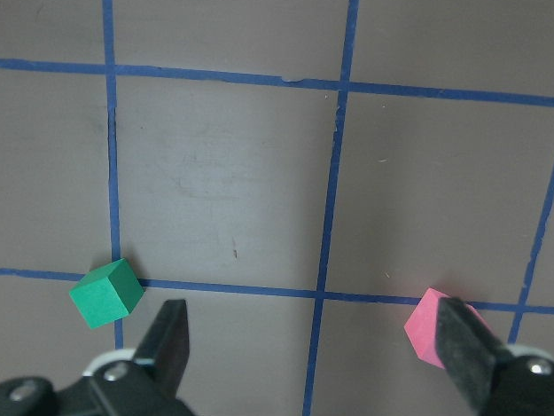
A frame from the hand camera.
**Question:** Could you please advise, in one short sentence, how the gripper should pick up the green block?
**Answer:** Align the fingers with two opposite flat sides of the block and close them gently.

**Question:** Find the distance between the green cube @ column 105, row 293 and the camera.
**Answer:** 17.2 in

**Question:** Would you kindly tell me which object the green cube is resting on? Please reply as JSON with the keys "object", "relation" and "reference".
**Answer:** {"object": "green cube", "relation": "on", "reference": "flat grey-beige surface"}

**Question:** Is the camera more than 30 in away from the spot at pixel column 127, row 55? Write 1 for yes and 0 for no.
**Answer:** 0

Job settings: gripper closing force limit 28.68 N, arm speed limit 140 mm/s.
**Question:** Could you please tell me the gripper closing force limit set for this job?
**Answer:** 28.68 N

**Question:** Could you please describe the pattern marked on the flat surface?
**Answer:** A grid of blue lines

